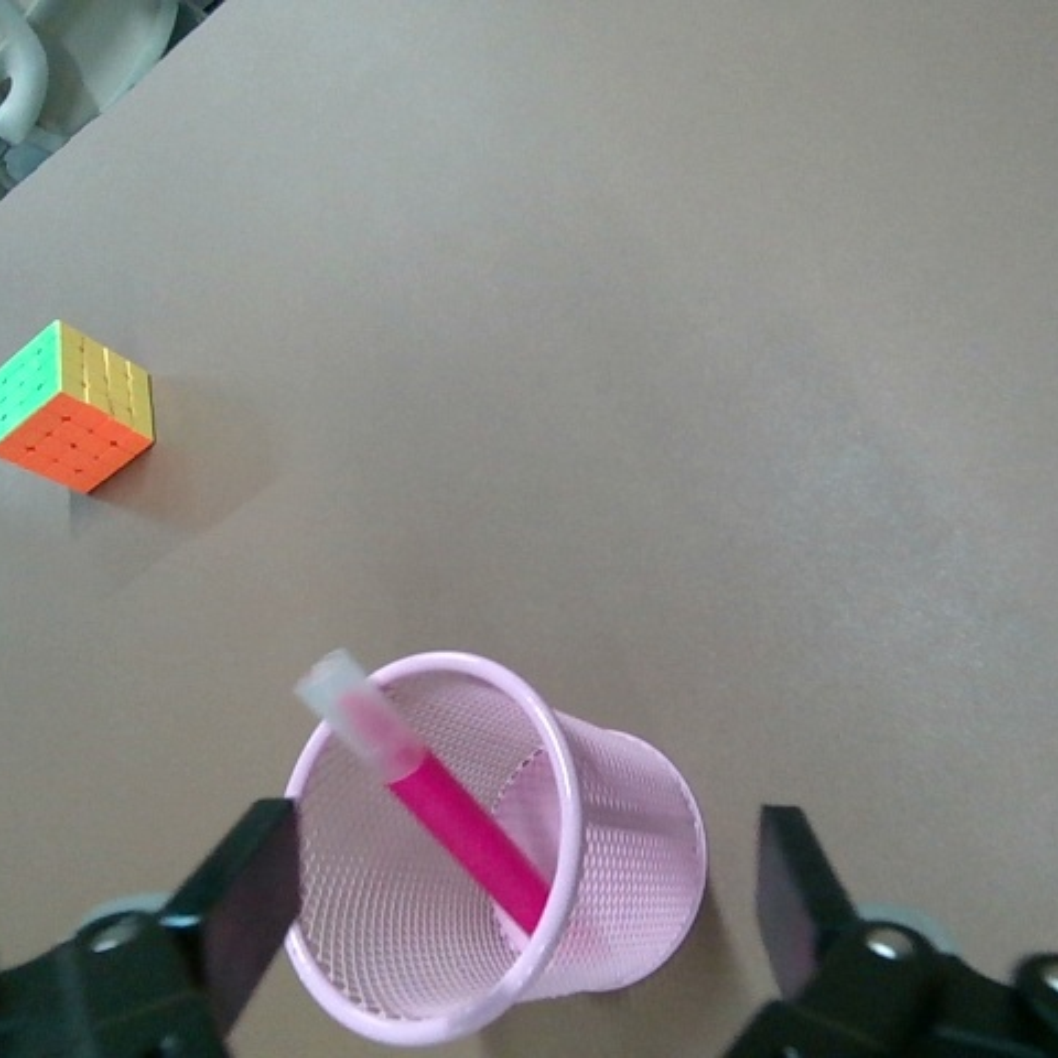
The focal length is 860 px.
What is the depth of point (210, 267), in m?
0.531
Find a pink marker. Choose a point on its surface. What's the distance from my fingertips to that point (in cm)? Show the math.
Where the fingertips would meet: pixel (527, 861), depth ≈ 16.4 cm
Pink marker: pixel (338, 688), depth ≈ 20.7 cm
Ahead = object depth - fingertip depth = 20.7 - 16.4 = 4.3 cm
Right of the fingertips ≈ -4.9 cm
Down from the fingertips ≈ -2.6 cm
Total distance = √(ahead² + right² + down²) = √(4.3² + (-4.9)² + (-2.6)²) = 7.0 cm
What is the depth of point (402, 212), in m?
0.460
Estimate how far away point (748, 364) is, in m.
0.326
